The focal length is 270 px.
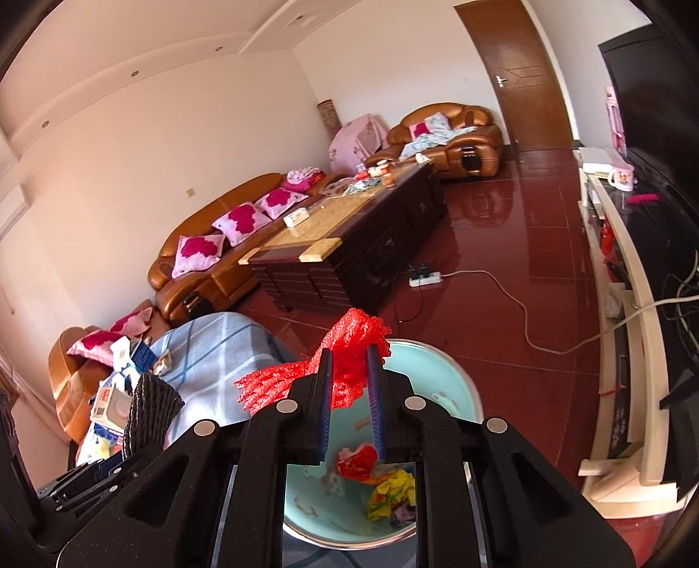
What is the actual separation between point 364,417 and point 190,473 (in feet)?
1.117

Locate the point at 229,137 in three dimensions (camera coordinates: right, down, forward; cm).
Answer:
(-146.2, -187.2, 278.9)

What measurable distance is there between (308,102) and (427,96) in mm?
1915

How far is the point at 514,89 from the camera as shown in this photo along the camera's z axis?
211.5cm

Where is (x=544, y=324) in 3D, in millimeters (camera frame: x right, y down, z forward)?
(750, 143, 812)

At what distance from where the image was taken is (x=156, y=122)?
2.102 meters

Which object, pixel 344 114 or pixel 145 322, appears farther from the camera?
pixel 344 114

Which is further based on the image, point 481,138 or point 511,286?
point 481,138

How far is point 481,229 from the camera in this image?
1.540 m

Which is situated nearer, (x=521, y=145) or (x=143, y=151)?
(x=143, y=151)

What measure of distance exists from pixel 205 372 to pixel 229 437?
370 mm

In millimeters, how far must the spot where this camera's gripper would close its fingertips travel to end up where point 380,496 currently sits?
297

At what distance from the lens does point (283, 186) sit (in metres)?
2.846

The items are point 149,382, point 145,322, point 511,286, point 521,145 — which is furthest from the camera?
point 521,145

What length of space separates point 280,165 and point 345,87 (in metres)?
1.680

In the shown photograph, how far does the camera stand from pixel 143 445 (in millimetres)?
129

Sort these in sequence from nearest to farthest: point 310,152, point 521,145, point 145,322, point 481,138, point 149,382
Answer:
point 149,382
point 145,322
point 481,138
point 521,145
point 310,152

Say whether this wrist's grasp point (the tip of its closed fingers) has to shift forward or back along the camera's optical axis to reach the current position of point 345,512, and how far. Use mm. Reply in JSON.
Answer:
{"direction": "forward", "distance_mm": 133}

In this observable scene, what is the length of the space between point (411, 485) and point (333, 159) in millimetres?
3871

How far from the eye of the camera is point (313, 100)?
365.0 cm

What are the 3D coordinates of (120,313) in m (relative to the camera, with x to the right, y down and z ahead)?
(-2.310, 0.267, 2.044)

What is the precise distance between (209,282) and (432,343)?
5.489 feet

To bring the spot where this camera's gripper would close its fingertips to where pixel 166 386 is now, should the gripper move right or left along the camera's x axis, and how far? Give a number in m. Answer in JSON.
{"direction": "left", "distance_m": 0.145}

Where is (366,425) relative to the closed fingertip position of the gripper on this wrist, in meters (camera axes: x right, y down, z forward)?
(0.029, 0.163, 0.225)

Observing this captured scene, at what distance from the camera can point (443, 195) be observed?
73.04 inches

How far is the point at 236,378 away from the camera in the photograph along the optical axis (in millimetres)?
318

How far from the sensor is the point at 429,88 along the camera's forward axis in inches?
105.88
